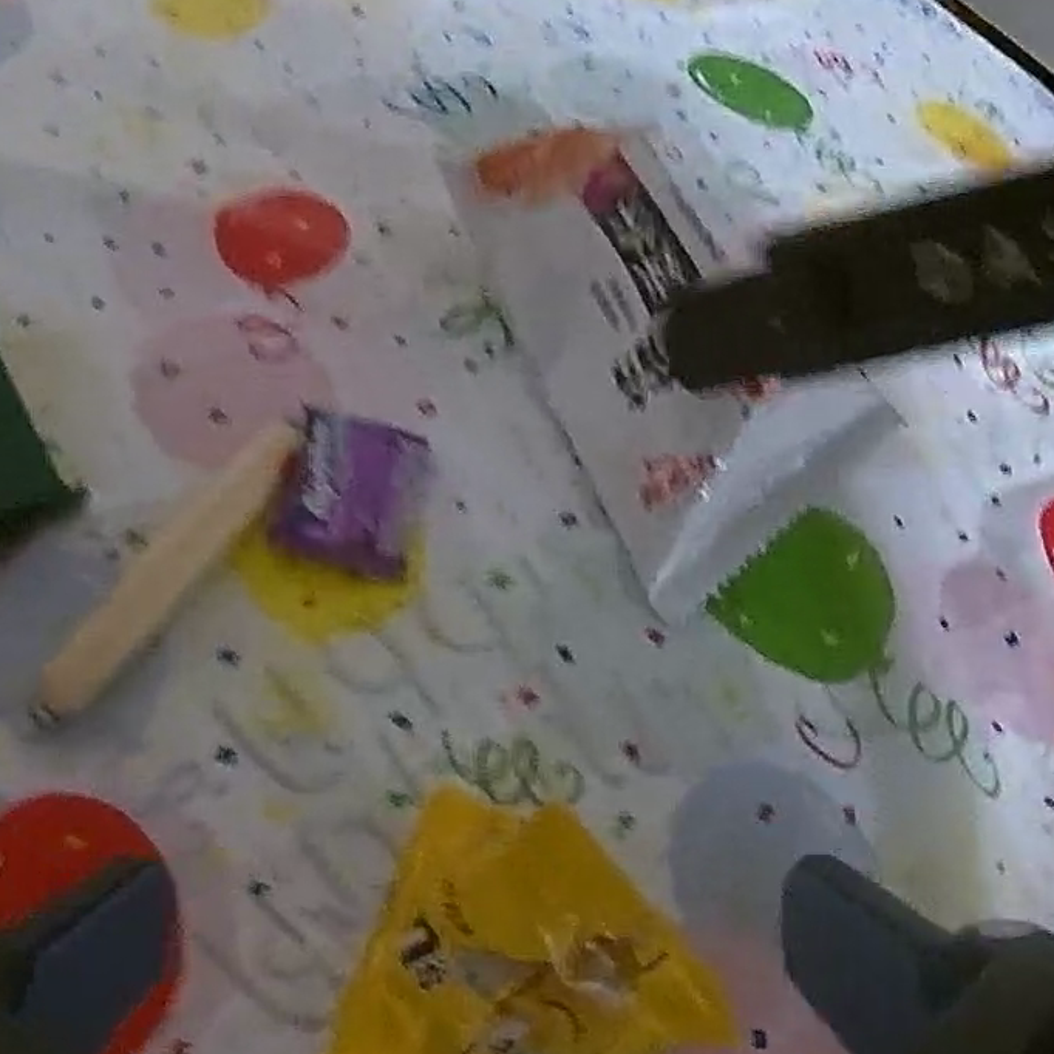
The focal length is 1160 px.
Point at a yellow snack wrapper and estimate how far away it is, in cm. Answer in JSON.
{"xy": [521, 963], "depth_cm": 15.5}
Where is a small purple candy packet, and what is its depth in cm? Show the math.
Pixel: (350, 495)
Opposite edges: (286, 477), (418, 510)
Apparent span = sqrt((418 - 286)**2 + (510 - 477)**2) = 136 px
Actual span ~ 2.8 cm
Distance = focal length * actual span / apparent span = 1160 * 2.8 / 136 = 23.9 cm
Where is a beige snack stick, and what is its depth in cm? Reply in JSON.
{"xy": [238, 495], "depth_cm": 22.6}
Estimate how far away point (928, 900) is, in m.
0.206
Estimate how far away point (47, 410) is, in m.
0.239
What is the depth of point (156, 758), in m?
0.198
